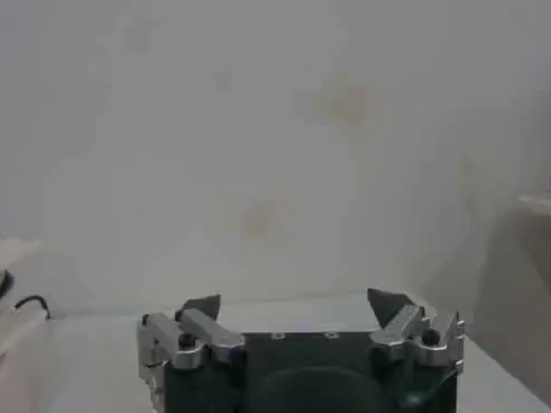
**Question:** camera to the surface at column 322, row 257 distance pls
Measure in centimeters. Leave out the unit.
**Answer:** 61.7

**Question:** Estimate how far from the lens the surface at column 92, row 195 is. Measure in centimeters. Leave out the unit.
**Answer:** 57.3

**Question:** the depth at the surface at column 276, row 110 in centimeters? Leave out the unit.
**Answer:** 56.9

**Question:** Distance of the surface at column 196, row 231 from the lens in centimeters? Leave out the unit.
**Answer:** 59.4

